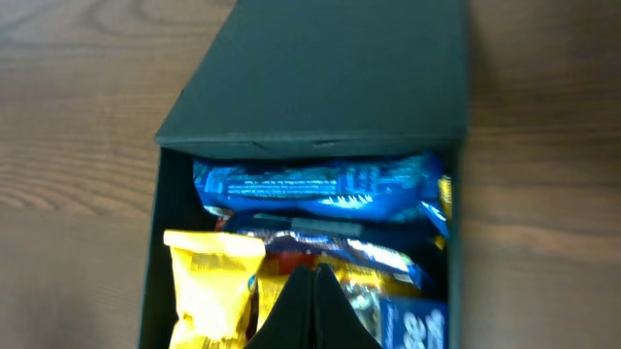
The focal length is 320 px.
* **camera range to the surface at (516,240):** 8.0 in
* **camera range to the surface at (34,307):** 14.6 in
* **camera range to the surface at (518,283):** 7.9 in
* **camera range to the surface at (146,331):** 8.3 in
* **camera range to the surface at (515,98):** 8.4 in
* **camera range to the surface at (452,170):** 6.3 in
